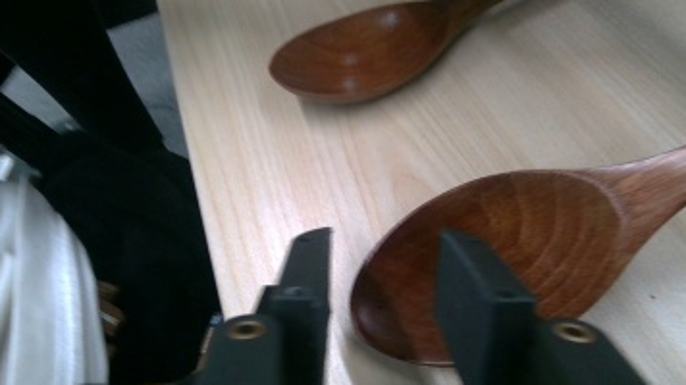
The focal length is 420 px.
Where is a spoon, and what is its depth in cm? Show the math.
Location: (565, 222)
Edge pixels: (533, 171), (586, 308)
Apparent size = √((586 - 533)² + (308 - 171)²) = 147 px
Actual size ≈ 3.0 cm
Distance from the camera = focal length · actual size / apparent size = 420 · 3.0 / 147 = 8.6 cm
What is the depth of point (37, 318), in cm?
16.9
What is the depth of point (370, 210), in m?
0.13
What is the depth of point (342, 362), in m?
0.12
